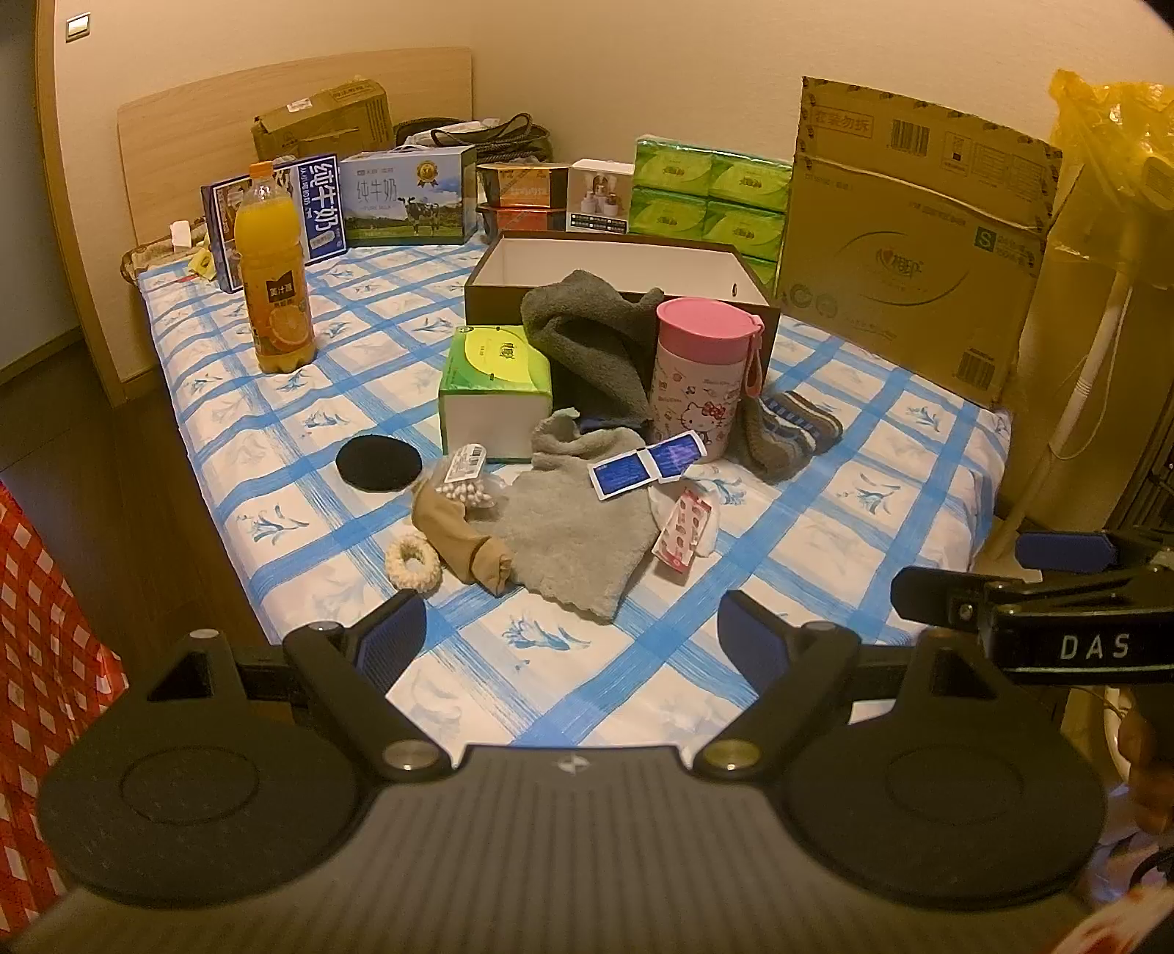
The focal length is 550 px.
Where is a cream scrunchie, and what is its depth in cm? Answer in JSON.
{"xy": [409, 544], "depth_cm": 40.4}
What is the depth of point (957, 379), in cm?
64.6
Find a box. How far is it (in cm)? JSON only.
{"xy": [919, 213], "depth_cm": 58.1}
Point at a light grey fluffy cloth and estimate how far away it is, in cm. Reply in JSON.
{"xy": [577, 548], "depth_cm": 40.9}
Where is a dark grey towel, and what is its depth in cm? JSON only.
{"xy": [596, 339], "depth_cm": 51.3}
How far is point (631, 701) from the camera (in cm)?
32.3
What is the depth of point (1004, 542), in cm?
93.8
